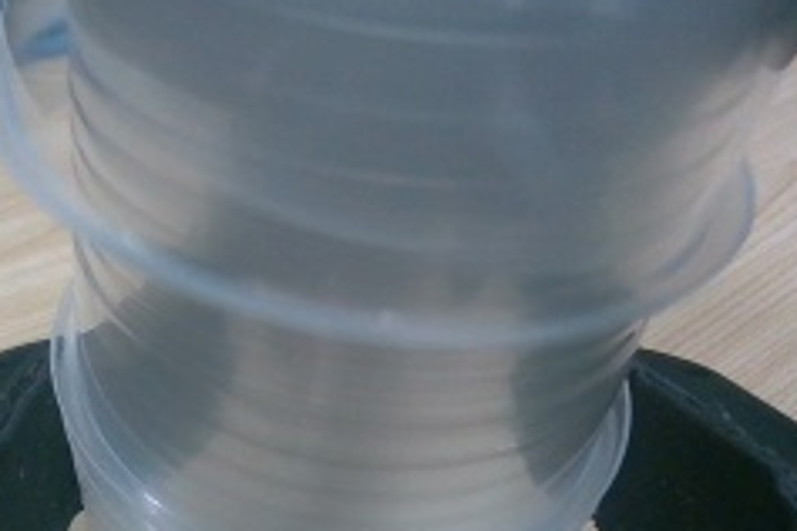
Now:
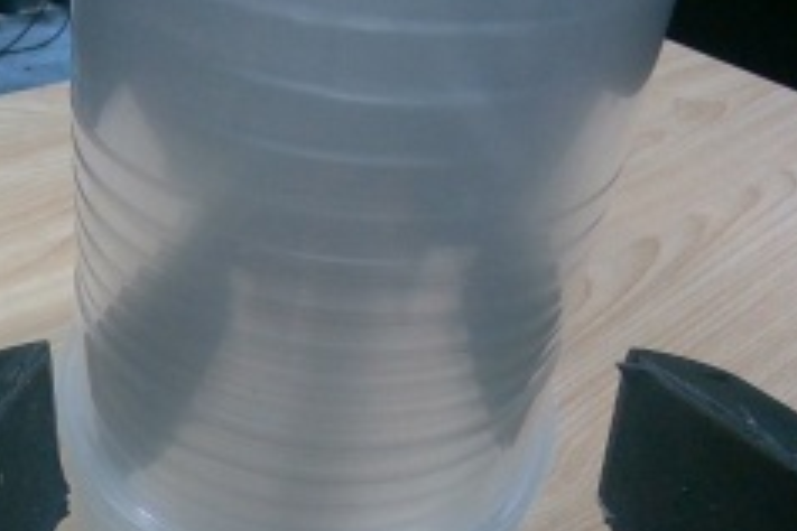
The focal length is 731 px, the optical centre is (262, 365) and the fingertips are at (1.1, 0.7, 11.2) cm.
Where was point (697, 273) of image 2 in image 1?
[742, 250]
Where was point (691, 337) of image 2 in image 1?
[730, 320]
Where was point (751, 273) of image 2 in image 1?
out of view
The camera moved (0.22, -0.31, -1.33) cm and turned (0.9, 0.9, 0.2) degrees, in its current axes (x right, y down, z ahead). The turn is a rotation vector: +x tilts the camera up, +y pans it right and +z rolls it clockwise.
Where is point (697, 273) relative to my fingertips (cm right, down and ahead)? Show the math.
Match in image 1: (742, 250)
Lens distortion: small
Corrected for the turn = (742, 250) rotated by (-0.9, -0.9, -0.2) degrees = (724, 261)
Parallax in x = 724 - 697 = 27 px
Pixels from centre = 724 - 262 = 462 px
Depth = (focal length * move right - pixels from centre * move ahead) / parallax = (731 * 0.22 - 462 * (-1.33)) / 27 = (160.82 - (-614.46)) / 27 = 775.28 / 27 = 28.7 cm
Right of the camera ≈ 17.3 cm
Down from the camera ≈ -3.7 cm
Offset = (right, down, depth) - fingertips = (17.3, -3.7, 28.7) - (1.1, 0.7, 11.2) = (16.2, -4.4, 17.5) cm
Between the fingers? no
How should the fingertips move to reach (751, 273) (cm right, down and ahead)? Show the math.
Match in image 1: out of view, so can't triangulate
Depth ≈ 29.4 cm
Right of the camera ≈ 19.9 cm
Down from the camera ≈ -3.7 cm
Offset = (right, down, depth) - fingertips = (19.9, -3.7, 29.4) - (1.1, 0.7, 11.2) = (18.8, -4.4, 18.2) cm
Between the fingers? no
